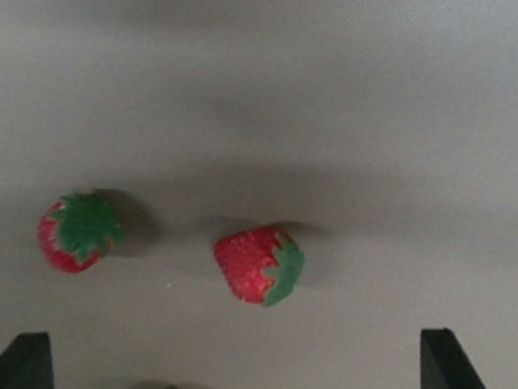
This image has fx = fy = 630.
Q: Camera distance of the green-capped strawberry at (x=78, y=228), in inches? Round it.
A: 10 in
Q: The green-capped strawberry at (x=78, y=228), relative to the gripper: left side or right side?
A: left
